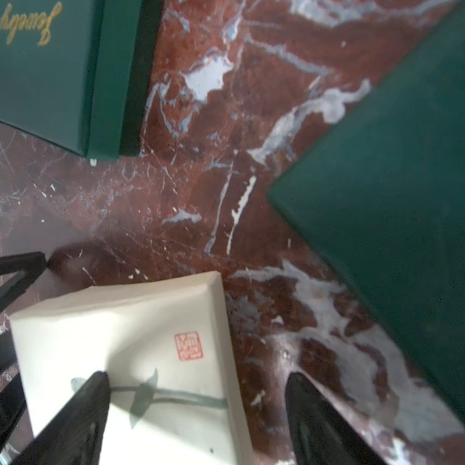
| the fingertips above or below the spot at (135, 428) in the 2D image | above |
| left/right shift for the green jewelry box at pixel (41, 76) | left: 0.065 m |
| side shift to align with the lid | left: 0.021 m |
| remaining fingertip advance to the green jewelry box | 0.062 m |
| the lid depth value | 0.092 m |
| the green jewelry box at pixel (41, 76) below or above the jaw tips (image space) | above |
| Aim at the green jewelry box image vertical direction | up |
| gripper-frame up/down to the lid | up: 0.017 m |
